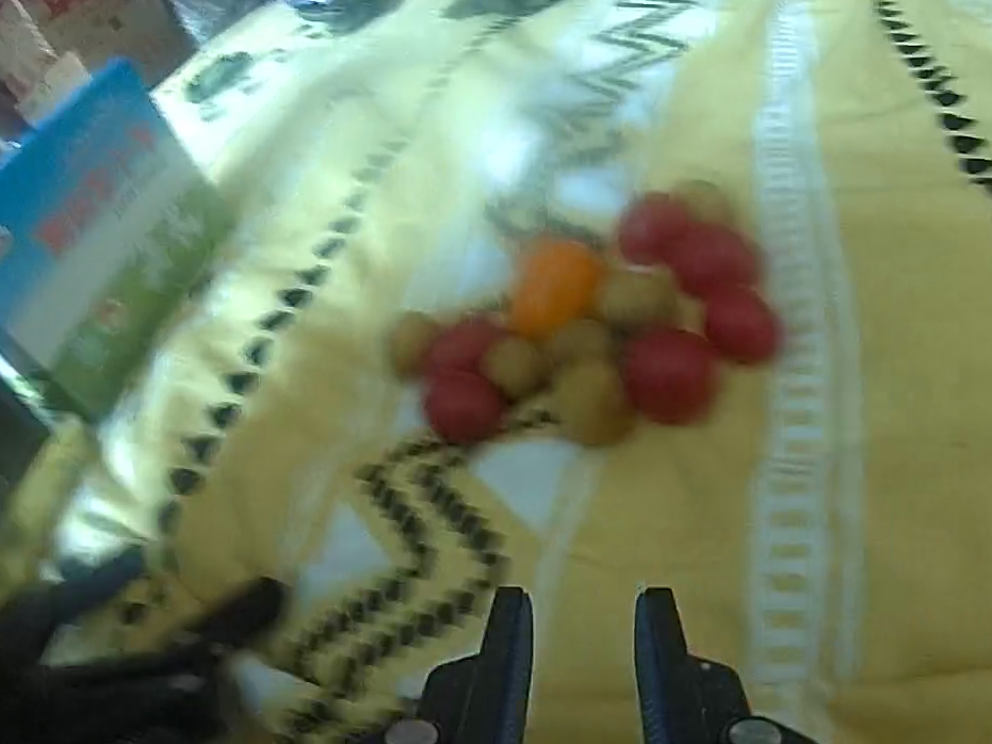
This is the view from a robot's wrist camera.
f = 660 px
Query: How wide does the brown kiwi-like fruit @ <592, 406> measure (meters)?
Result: roughly 0.022 m
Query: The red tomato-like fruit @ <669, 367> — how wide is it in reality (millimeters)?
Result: roughly 27 mm
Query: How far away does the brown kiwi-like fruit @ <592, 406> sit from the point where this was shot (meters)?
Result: roughly 0.194 m
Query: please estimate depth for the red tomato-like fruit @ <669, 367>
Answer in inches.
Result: roughly 7.4 in
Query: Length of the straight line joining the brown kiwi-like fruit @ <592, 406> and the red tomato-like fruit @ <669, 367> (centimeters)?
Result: roughly 2.6 cm
